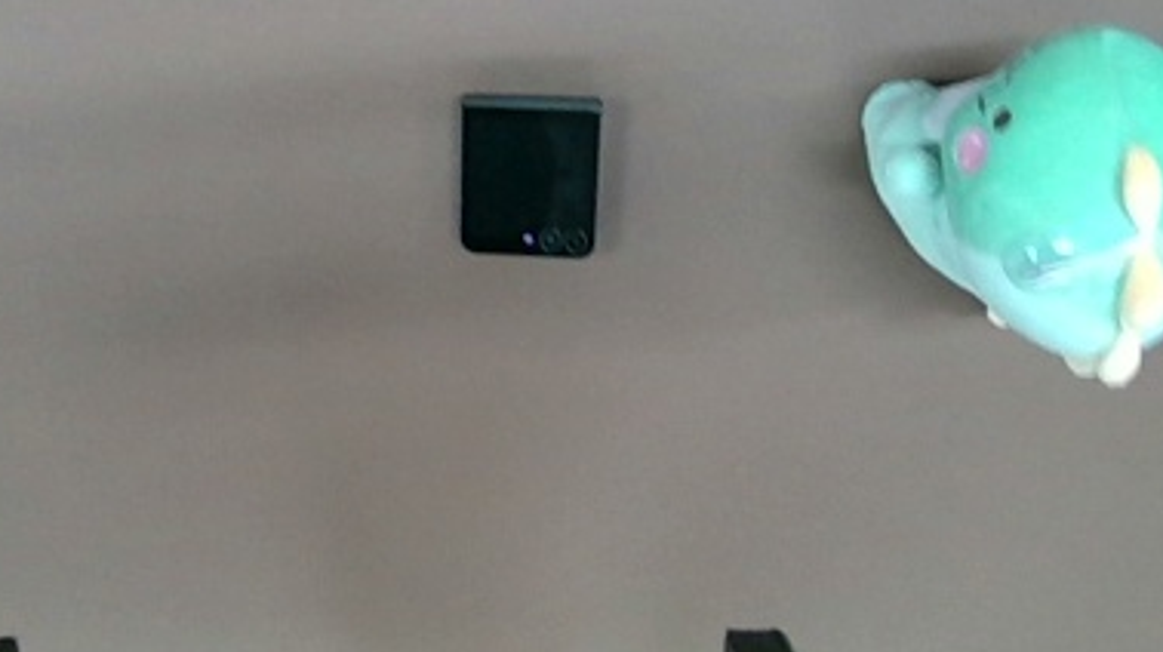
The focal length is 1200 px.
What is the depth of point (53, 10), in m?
0.63
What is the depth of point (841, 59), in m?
0.59
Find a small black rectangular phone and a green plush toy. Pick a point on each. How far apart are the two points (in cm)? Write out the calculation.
Small black rectangular phone: at (524, 143), depth ≈ 61.0 cm
Green plush toy: at (1072, 186), depth ≈ 41.8 cm
Gap across the image ≈ 18.4 cm
Depth gap = 61.0 - 41.8 = 19.2 cm
Distance = sqrt(gap across the image^2 + depth gap^2) = sqrt(18.4^2 + 19.2^2) = 26.6 cm
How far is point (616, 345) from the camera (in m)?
0.65
